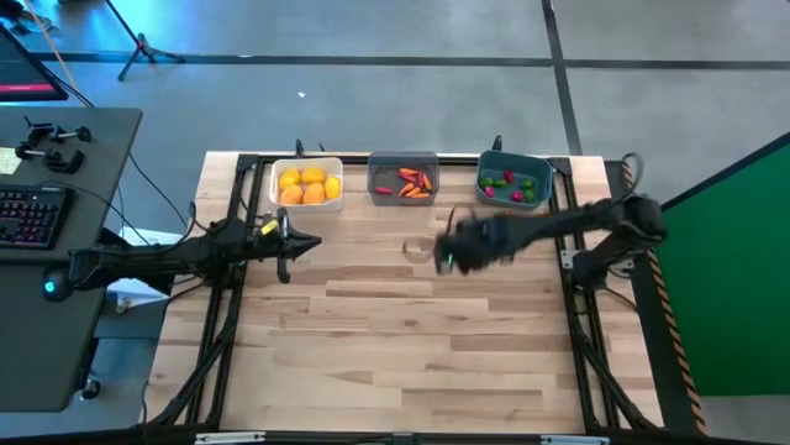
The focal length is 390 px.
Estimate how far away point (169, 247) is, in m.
0.844
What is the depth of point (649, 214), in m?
0.673
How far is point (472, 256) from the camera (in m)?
0.765
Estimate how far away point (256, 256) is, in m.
0.880
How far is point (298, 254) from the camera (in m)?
0.914
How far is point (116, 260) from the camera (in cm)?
80.1
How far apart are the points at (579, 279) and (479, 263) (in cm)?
27.2
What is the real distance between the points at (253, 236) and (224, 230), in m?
0.089
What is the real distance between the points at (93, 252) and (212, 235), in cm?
28.5
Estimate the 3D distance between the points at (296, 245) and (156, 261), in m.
0.291
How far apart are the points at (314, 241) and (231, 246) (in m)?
0.181
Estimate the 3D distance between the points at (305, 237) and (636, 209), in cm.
67.1
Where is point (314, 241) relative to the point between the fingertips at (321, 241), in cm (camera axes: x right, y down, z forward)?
-1.5, -0.1, -1.2
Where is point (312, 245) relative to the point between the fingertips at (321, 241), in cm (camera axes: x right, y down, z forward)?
-1.8, 0.8, -0.9
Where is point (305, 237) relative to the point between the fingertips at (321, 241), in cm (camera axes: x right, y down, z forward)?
-3.5, -0.9, -1.2
